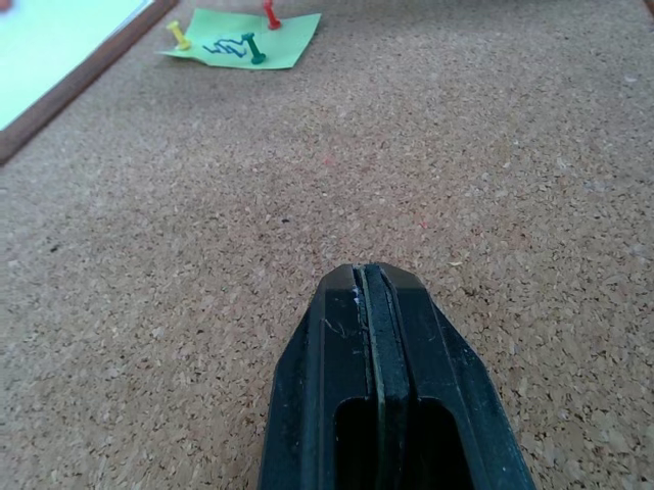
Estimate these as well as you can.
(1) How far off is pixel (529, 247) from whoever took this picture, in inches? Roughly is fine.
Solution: Close to 4 in.
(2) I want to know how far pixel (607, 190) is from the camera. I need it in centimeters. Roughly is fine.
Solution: About 12 cm.
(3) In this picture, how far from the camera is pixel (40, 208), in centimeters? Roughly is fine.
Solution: The depth is 15 cm.
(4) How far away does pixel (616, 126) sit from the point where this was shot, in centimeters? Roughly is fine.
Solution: Roughly 14 cm.
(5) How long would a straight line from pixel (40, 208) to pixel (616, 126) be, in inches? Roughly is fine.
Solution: roughly 8 in
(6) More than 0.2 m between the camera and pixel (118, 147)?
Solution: No
